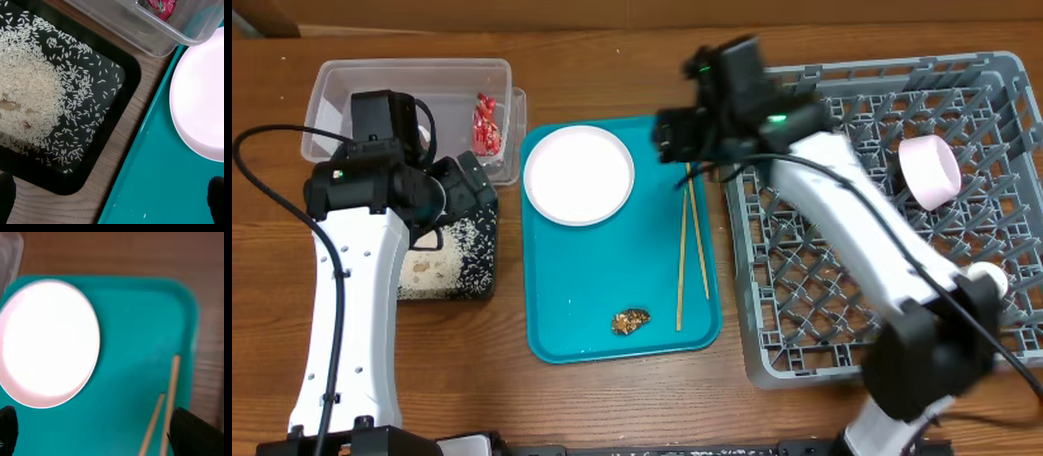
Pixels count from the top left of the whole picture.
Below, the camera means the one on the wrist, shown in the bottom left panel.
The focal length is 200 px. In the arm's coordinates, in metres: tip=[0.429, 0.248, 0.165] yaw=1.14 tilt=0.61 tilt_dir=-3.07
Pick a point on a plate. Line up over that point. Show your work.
Plate: pixel (46, 341)
Where the gripper would land: (136, 384)
Offset right in the picture ≈ -0.131 m
Offset up in the picture ≈ 0.058 m
Picture right, in the arm's axes = (cos(yaw), sin(yaw)) = (cos(1.14), sin(1.14)) = (0.418, 0.909)
Picture up, in the arm's axes = (-sin(yaw), cos(yaw)) = (-0.909, 0.418)
Move = offset right × picture right + offset up × picture up = -0.131 × (0.418, 0.909) + 0.058 × (-0.909, 0.418) = (-0.107, -0.095) m
New position = tip + move = (0.429, 0.248) + (-0.107, -0.095) = (0.322, 0.153) m
Distance to move = √((-0.107)² + (-0.095)²) = 0.143 m
Lined up already (within 0.02 m)? 0.143 ≥ 0.02, so no
